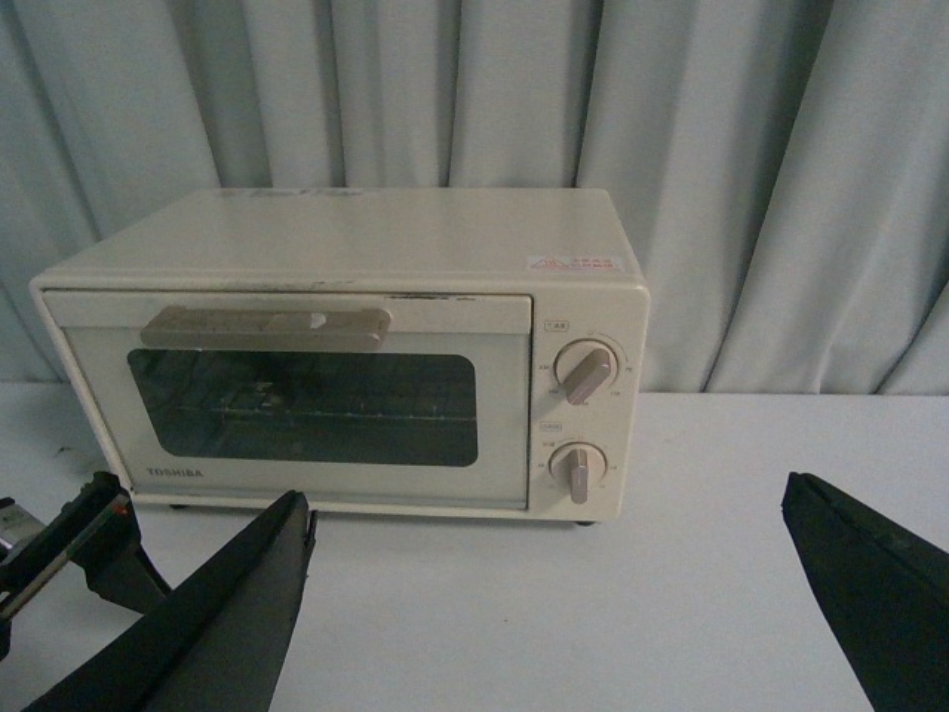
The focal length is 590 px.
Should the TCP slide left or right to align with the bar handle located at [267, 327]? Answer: Left.
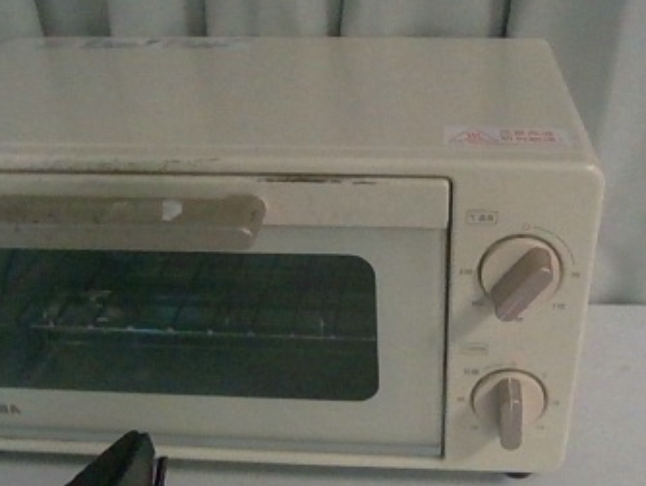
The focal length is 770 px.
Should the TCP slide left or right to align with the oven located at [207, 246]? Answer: Left.
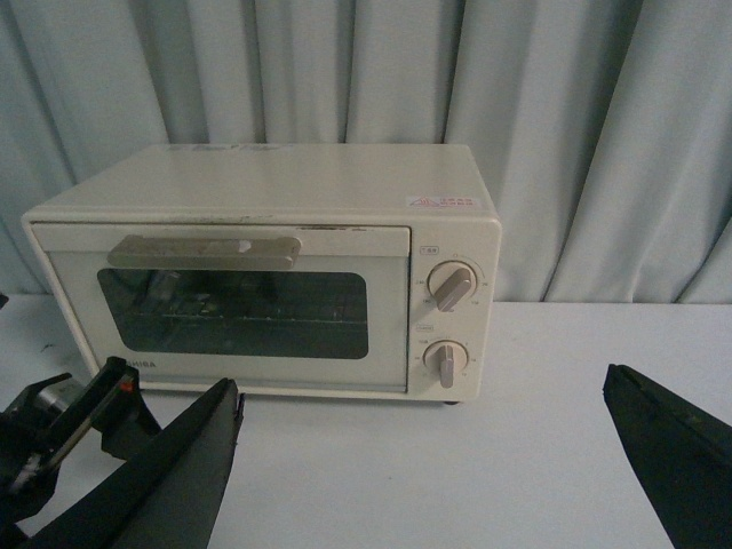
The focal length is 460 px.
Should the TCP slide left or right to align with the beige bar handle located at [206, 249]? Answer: Left.
